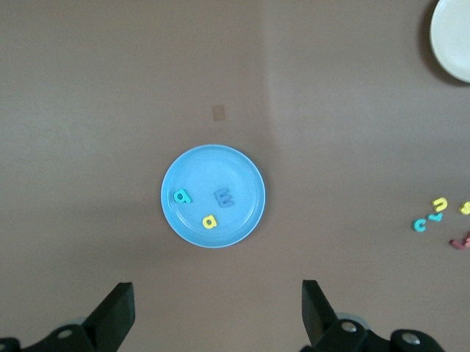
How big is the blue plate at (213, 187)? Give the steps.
Actual size ~ 19.8 cm
Opposite edges: (161, 196), (265, 196)
Size in pixels = 265 - 161 = 104 px
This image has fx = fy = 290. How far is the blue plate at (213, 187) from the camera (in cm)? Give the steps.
Distance from the camera = focal length * actual size / size in pixels = 290 * 19.8 / 104 = 55.2 cm
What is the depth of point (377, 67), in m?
0.541
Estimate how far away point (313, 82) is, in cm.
54.3
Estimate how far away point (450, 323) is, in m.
0.587
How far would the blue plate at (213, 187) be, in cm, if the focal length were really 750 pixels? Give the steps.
Distance from the camera = focal length * actual size / size in pixels = 750 * 19.8 / 104 = 142.8 cm
